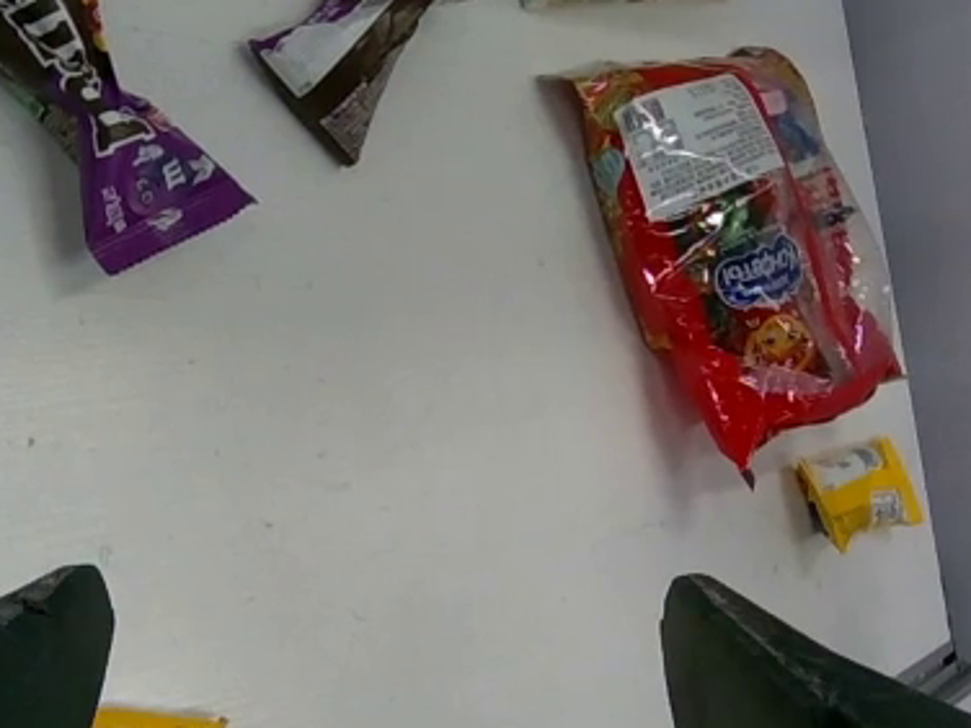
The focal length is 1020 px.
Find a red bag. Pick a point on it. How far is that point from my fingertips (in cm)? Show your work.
Where the fingertips would meet: at (380, 594), depth ≈ 14.9 cm
Red bag: at (750, 256), depth ≈ 53.1 cm
Ahead = object depth - fingertip depth = 53.1 - 14.9 = 38.2 cm
Right of the fingertips ≈ 18.0 cm
Down from the fingertips ≈ -13.4 cm
Distance = √(ahead² + right² + down²) = √(38.2² + 18.0² + (-13.4)²) = 44.3 cm
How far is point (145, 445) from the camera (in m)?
0.360
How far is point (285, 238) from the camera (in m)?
0.406
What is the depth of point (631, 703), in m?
0.519
